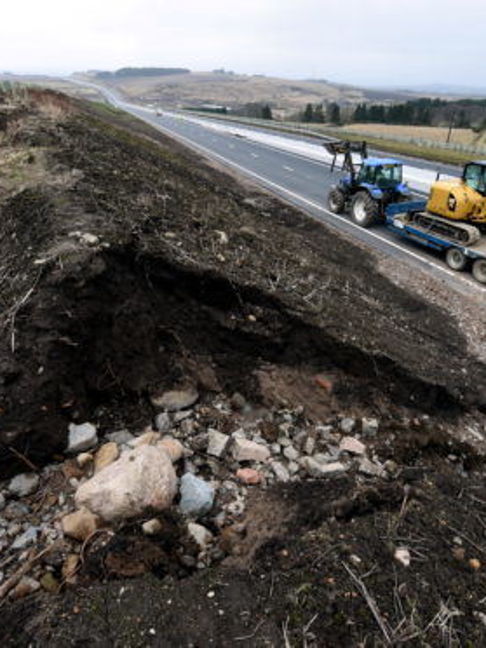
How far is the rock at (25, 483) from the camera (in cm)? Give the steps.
Opposite edges: (8, 484), (39, 484)
Actual size: about 26.7 cm
Size in pixels = 39 - 8 = 31 px
Focal length: about 420 px
Distance = focal length * actual size / size in pixels = 420 * 26.7 / 31 = 361.7 cm
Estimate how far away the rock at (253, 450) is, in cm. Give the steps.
Opposite edges: (231, 449), (270, 452)
Actual size: about 40.1 cm
Size in pixels = sqrt((270 - 231)^2 + (452 - 449)^2) = 39 px
Distance = focal length * actual size / size in pixels = 420 * 40.1 / 39 = 431.8 cm
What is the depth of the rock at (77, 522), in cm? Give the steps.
Opposite edges: (60, 524), (99, 524)
Actual size: about 29.3 cm
Size in pixels = 99 - 60 = 39 px
Distance = focal length * actual size / size in pixels = 420 * 29.3 / 39 = 315.5 cm
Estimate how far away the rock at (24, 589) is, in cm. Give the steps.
Opposite edges: (9, 596), (36, 579)
Actual size: about 21.2 cm
Size in pixels = sqrt((36 - 9)^2 + (596 - 579)^2) = 32 px
Distance = focal length * actual size / size in pixels = 420 * 21.2 / 32 = 278.2 cm
